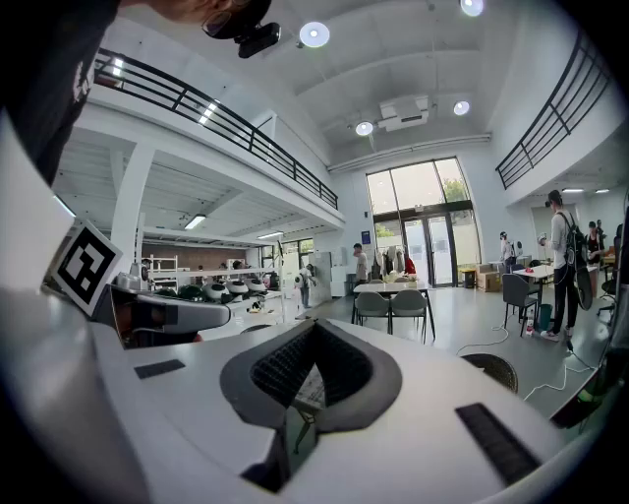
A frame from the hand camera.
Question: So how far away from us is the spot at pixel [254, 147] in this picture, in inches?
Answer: 94.8 inches

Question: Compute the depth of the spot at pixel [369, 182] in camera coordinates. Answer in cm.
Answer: 548.8 centimeters

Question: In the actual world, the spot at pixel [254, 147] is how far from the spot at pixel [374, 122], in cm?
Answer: 409.5 centimeters

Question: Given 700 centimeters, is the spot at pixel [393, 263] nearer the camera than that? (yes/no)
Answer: yes

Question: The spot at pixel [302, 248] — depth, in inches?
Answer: 257.1 inches

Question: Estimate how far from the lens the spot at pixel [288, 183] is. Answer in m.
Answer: 2.725 meters

